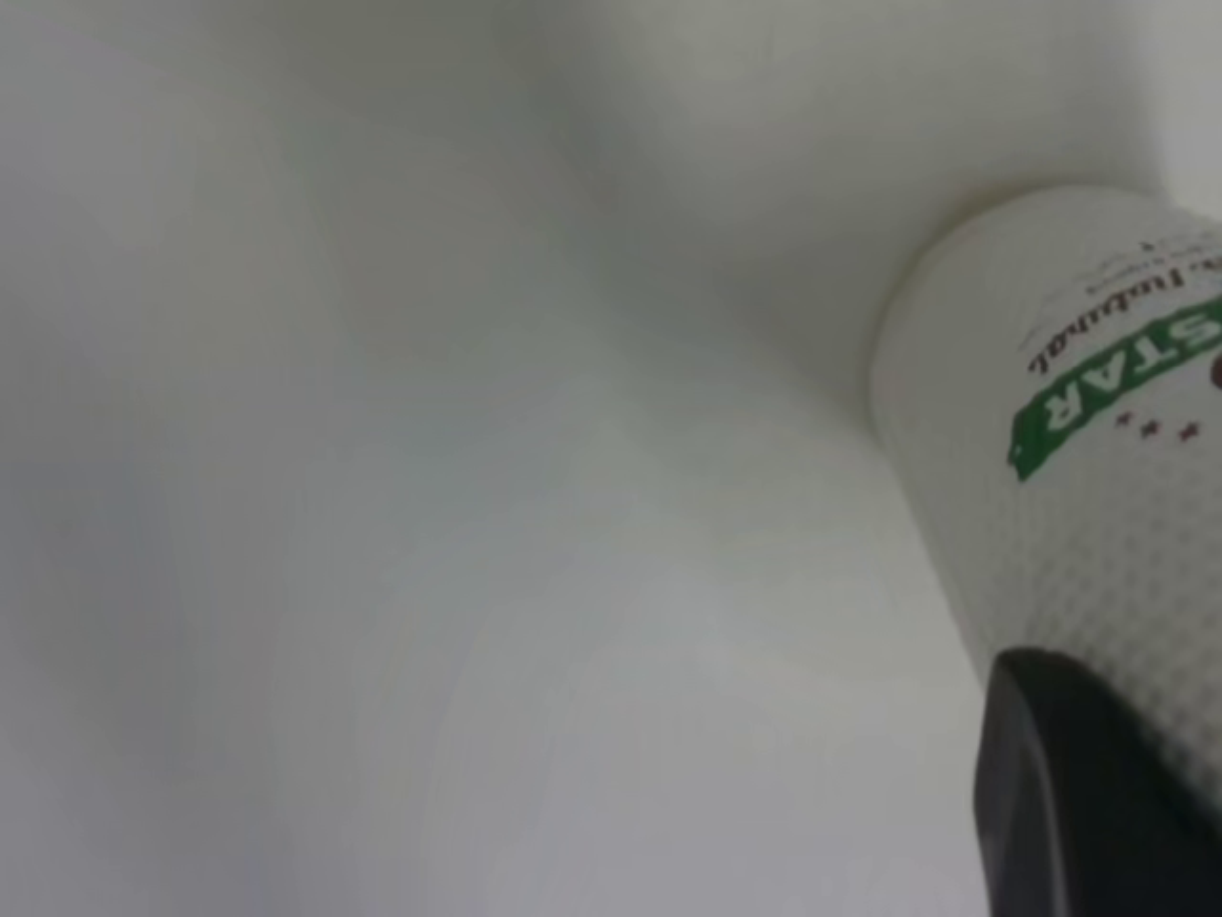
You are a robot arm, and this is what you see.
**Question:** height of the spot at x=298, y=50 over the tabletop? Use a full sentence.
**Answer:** Measured up from the tabletop, the spot at x=298, y=50 is at 0 millimeters.

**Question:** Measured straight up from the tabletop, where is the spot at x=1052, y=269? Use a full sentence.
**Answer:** The spot at x=1052, y=269 is 45 millimeters above the tabletop.

